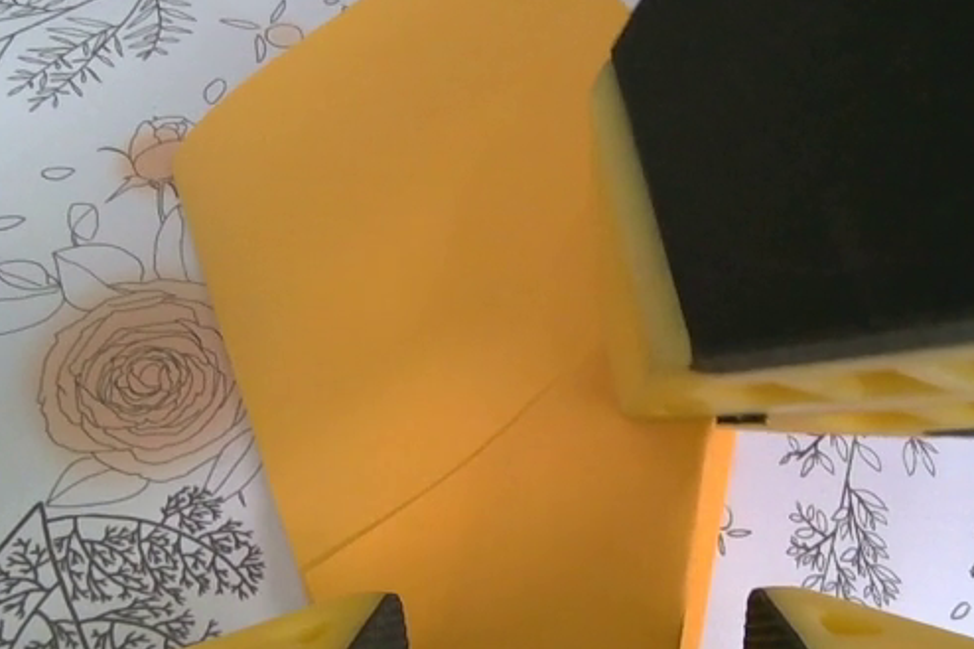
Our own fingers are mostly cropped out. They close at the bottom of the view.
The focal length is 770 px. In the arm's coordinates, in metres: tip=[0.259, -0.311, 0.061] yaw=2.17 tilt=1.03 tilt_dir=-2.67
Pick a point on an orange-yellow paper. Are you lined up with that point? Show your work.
Orange-yellow paper: at (393, 208)
Spot straight below the gripper: (554, 647)
Error right in the picture ≈ -0.029 m
Error up in the picture ≈ 0.076 m
Picture right, in the arm's axes = (cos(yaw), sin(yaw)) = (cos(2.17), sin(2.17)) = (-0.564, 0.826)
Picture up, in the arm's axes = (-sin(yaw), cos(yaw)) = (-0.826, -0.564)
Move = error right * picture right + error up * picture up = -0.029 * (-0.564, 0.826) + 0.076 * (-0.826, -0.564) = (-0.046, -0.067) m
Target = tip + move = (0.259, -0.311) + (-0.046, -0.067) = (0.213, -0.378) m
Distance to move = sqrt((-0.046)^2 + (-0.067)^2) = 0.081 m
Lined up (within 0.02 m)? 0.081 >= 0.02, so no
